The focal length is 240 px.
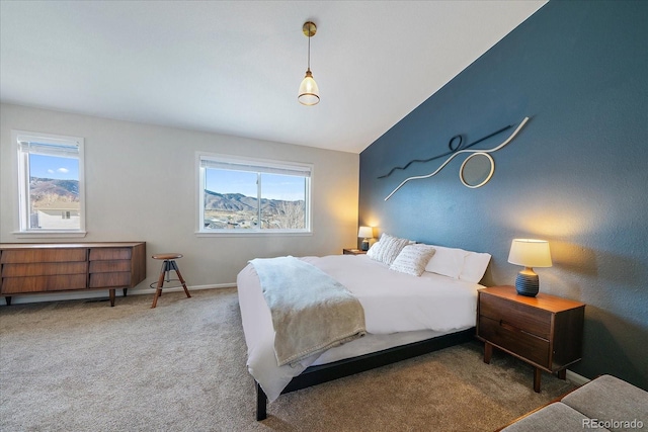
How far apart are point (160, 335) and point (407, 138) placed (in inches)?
159

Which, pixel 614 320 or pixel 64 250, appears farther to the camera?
pixel 64 250

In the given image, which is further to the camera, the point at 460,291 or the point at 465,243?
the point at 465,243

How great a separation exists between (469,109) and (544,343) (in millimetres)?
2399

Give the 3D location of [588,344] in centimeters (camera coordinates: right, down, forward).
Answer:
(200, 97, 179)

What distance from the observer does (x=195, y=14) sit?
2.02 metres

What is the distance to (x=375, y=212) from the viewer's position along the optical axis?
14.6 feet

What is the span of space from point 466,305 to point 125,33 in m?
3.93

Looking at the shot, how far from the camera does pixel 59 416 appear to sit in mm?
1420

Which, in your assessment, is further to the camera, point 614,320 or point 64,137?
point 64,137

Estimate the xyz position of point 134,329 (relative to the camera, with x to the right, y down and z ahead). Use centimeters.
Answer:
(-200, 119, 250)

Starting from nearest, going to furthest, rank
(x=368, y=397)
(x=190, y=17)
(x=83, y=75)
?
1. (x=368, y=397)
2. (x=190, y=17)
3. (x=83, y=75)

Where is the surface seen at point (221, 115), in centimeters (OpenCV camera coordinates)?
(-148, -144, 343)

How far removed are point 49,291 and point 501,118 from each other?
5476 mm

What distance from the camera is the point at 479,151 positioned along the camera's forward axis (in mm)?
2623

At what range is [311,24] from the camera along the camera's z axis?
2.15 meters

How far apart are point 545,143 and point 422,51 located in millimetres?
1497

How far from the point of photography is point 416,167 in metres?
3.51

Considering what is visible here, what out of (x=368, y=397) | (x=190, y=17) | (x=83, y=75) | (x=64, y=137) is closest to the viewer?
(x=368, y=397)

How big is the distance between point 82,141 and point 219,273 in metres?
2.64

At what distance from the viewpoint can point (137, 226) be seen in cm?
355

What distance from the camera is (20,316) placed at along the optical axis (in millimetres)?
2734

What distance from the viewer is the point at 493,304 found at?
6.56 feet
